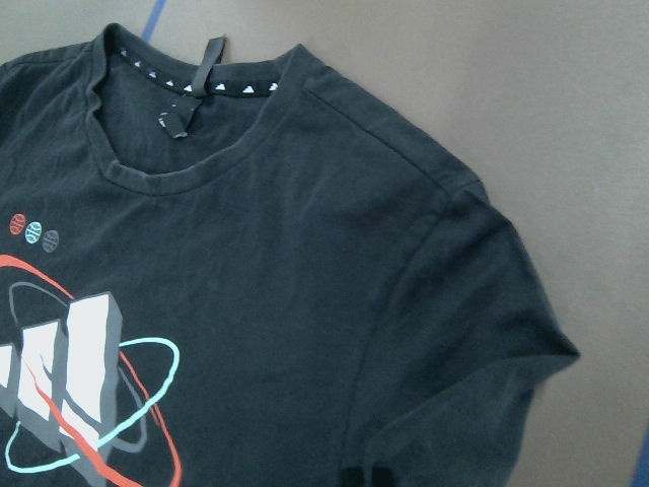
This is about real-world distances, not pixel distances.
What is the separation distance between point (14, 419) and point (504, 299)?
0.350m

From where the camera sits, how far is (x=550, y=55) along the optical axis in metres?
0.263

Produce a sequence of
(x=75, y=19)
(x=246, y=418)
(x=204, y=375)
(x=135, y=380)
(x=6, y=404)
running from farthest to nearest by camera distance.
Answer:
1. (x=75, y=19)
2. (x=6, y=404)
3. (x=135, y=380)
4. (x=204, y=375)
5. (x=246, y=418)

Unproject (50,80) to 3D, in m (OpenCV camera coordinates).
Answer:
(-0.238, -0.140, 0.404)

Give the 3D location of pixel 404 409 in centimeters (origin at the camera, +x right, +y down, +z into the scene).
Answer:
(4.0, 8.5, 23.7)

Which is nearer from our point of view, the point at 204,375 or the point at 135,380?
the point at 204,375

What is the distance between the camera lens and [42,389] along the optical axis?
1.110ft

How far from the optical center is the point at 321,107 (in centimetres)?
29.9

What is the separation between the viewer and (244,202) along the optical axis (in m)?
0.303

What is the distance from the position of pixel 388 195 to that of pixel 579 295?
4.35 inches

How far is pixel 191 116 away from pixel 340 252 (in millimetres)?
162

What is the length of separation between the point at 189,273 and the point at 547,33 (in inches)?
10.19

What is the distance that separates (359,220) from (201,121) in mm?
149

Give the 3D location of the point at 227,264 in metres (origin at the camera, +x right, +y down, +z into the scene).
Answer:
(-0.061, 0.014, 0.292)

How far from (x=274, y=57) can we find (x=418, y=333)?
8.52 inches

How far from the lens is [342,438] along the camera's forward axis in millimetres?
241

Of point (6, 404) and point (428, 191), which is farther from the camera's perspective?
point (6, 404)

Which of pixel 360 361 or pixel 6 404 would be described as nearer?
pixel 360 361

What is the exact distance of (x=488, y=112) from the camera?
0.878 ft

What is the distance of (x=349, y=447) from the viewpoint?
0.783 feet

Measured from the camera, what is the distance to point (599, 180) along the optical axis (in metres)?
0.239

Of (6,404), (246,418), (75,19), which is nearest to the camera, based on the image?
(246,418)

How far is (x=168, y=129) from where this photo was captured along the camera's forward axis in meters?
0.332
